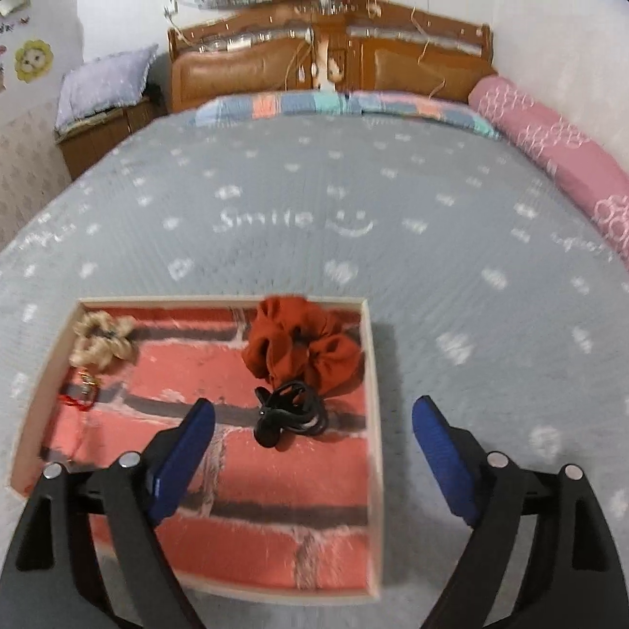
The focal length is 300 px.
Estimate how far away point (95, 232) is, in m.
0.450
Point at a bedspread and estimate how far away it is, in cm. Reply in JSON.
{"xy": [505, 311], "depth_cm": 29.7}
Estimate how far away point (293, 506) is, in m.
0.182
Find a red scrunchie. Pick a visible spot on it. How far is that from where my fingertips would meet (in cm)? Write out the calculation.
Where the fingertips would meet: pixel (314, 400), depth: about 12.9 cm
Red scrunchie: pixel (296, 339), depth: about 22.8 cm
Forward = object depth - fingertip depth = 22.8 - 12.9 = 9.9 cm
Right of the fingertips: about -1.3 cm
Down from the fingertips: about -2.0 cm
Distance = sqrt(forward^2 + right^2 + down^2) = sqrt(9.9^2 + (-1.3)^2 + (-2.0)^2) = 10.2 cm
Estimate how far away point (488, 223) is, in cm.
42.5
